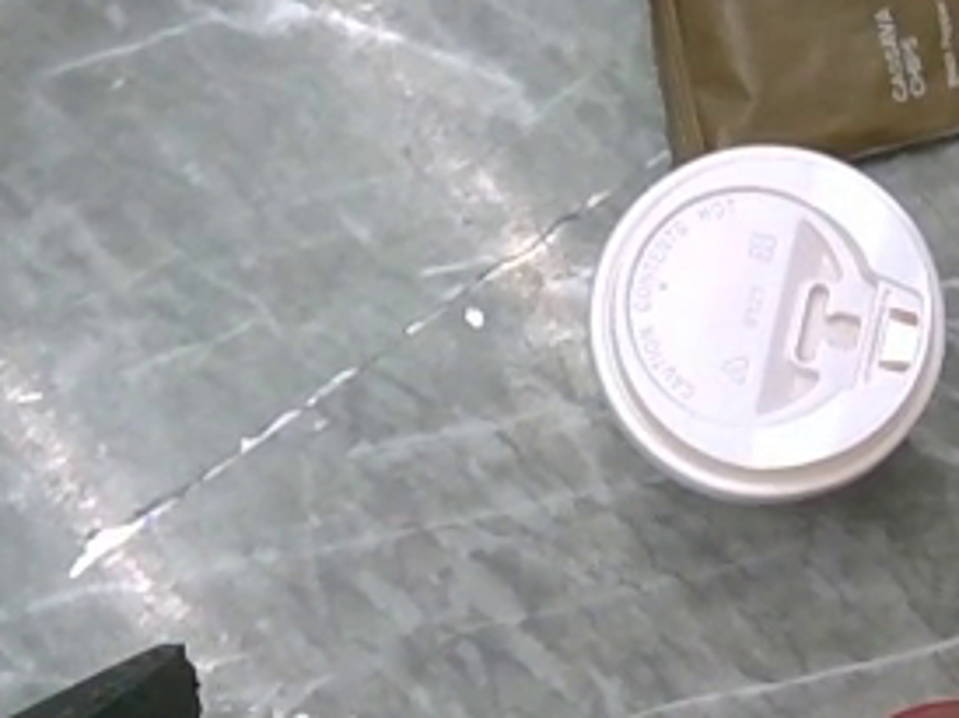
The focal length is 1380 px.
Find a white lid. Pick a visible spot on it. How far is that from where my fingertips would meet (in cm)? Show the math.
Where the fingertips would meet: at (595, 678), depth ≈ 14.9 cm
White lid: at (771, 313), depth ≈ 33.8 cm
Forward = object depth - fingertip depth = 33.8 - 14.9 = 18.9 cm
Right of the fingertips ≈ 3.6 cm
Down from the fingertips ≈ -6.6 cm
Total distance = √(forward² + right² + down²) = √(18.9² + 3.6² + (-6.6)²) = 20.3 cm
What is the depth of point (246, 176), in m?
0.456
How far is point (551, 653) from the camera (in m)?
0.448
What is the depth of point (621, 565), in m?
0.450
